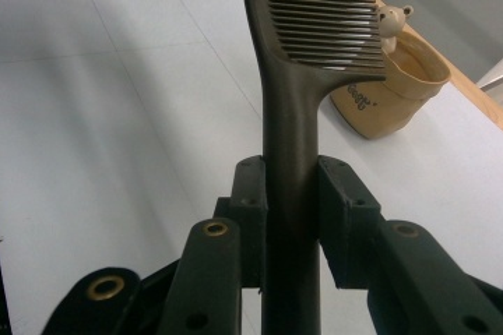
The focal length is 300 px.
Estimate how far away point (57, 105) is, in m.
0.23
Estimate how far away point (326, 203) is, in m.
0.08
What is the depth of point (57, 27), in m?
0.27
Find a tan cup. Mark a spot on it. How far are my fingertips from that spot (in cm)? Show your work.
Where the fingertips would meet: pixel (286, 184), depth ~ 11.2 cm
Tan cup: pixel (379, 105), depth ~ 26.9 cm
Forward = object depth - fingertip depth = 26.9 - 11.2 = 15.7 cm
Right of the fingertips ~ 9.5 cm
Down from the fingertips ~ -6.1 cm
Straight-line distance = sqrt(forward**2 + right**2 + down**2) = sqrt(15.7**2 + 9.5**2 + (-6.1)**2) = 19.3 cm
